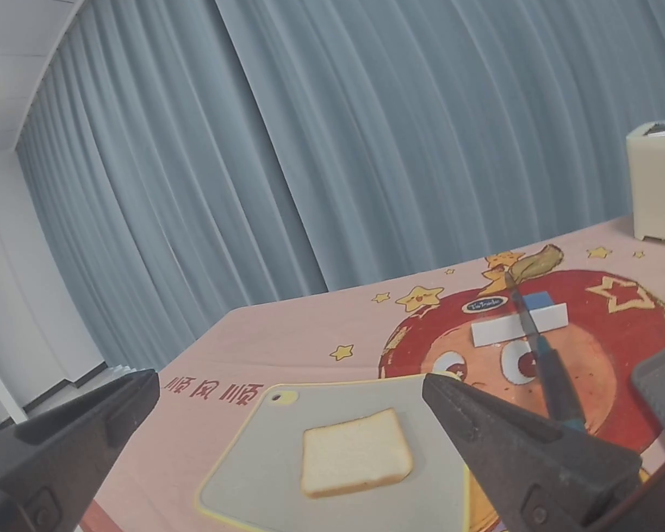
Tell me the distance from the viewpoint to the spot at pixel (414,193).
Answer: ~37.8 in.
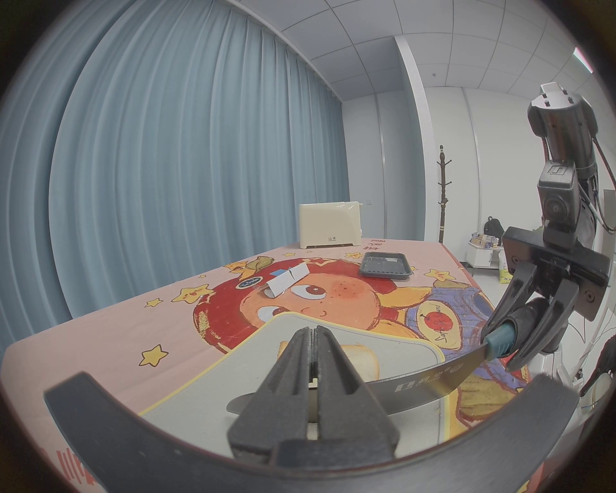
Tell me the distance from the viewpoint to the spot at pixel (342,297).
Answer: ~9.7 in.
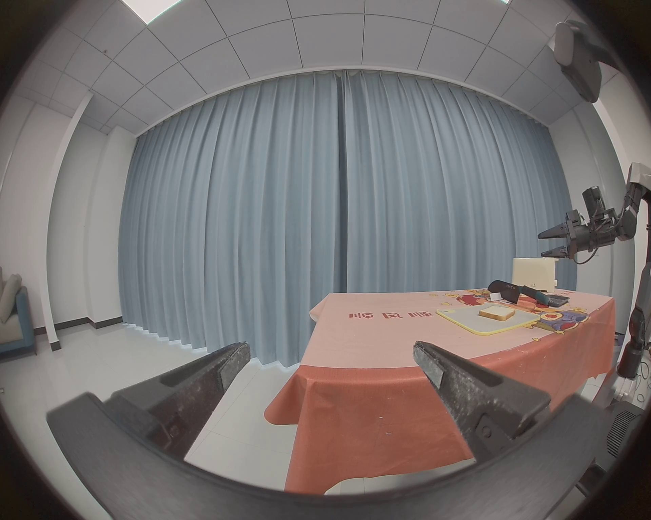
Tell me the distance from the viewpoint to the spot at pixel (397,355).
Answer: ~9.7 in.
